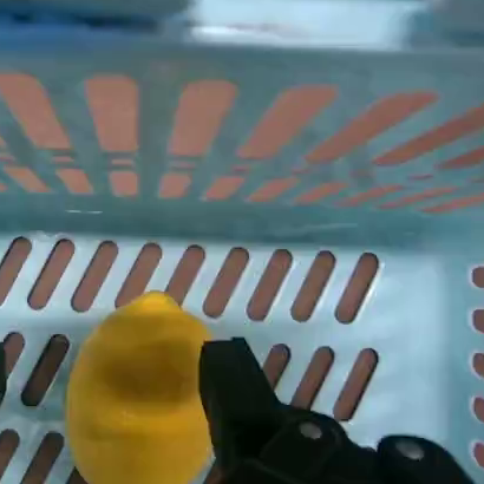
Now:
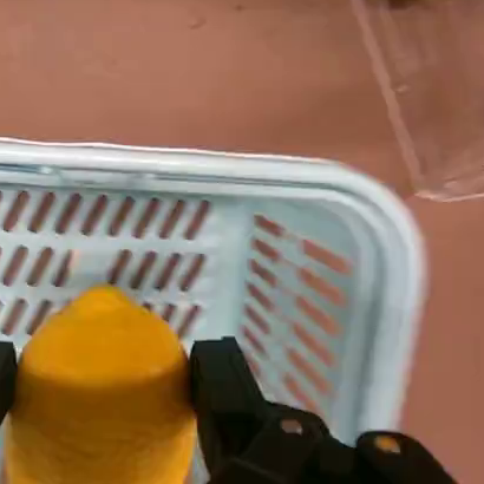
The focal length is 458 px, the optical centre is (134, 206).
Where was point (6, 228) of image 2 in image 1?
[36, 304]
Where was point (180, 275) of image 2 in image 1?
[338, 390]
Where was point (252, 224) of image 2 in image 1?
[465, 285]
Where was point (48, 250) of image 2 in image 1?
hidden
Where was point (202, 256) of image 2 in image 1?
[373, 355]
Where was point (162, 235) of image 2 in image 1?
[299, 314]
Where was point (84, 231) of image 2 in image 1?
hidden
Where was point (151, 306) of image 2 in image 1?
hidden
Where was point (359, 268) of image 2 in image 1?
out of view
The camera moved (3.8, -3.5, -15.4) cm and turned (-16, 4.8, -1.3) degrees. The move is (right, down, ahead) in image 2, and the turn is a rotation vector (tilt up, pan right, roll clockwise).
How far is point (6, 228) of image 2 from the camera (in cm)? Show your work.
In image 1: (36, 304)
Lens distortion: small
Without the rotation = (36, 304) rotated by (16, -4.8, 1.3) degrees = (-4, 173)
Parallax in y = 173 − 228 = -55 px
Pixels from centre = 173 − 206 = -33 px
Depth = (focal length × move down − pixels from centre × move ahead) ÷ parallax = (458 × (-3.5) − (-33) × (-15.4)) ÷ (-55) = (-1603 − 508.2) ÷ (-55) = -2111.2 ÷ (-55) = 38.4 cm
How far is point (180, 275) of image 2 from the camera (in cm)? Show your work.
In image 1: (338, 390)
Lens distortion: small
Without the rotation = (338, 390) rotated by (16, -4.8, 1.3) degrees = (279, 253)
Parallax in x = 279 − 180 = 99 px
Pixels from centre = 279 − 134 = 145 px
Depth = (focal length × move right − pixels from centre × move ahead) ÷ parallax = (458 × 3.8 − 145 × (-15.4)) ÷ 99 = (1740.4 − (-2233)) ÷ 99 = 3973.4 ÷ 99 = 40.1 cm
